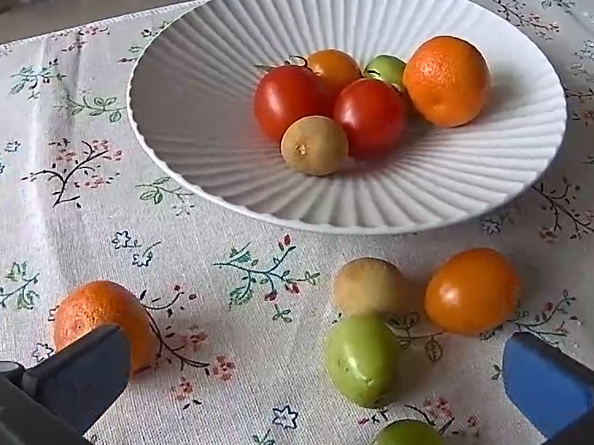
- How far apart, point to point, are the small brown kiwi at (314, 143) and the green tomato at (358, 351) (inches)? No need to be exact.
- 4 inches.
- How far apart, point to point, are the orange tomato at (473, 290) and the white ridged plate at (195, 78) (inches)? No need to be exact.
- 7 inches.
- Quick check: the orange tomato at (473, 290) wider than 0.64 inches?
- Yep.
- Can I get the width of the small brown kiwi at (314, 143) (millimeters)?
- 29 millimeters.
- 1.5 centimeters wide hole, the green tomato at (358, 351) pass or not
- Nope.
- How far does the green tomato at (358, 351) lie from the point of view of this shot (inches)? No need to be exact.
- 8 inches.
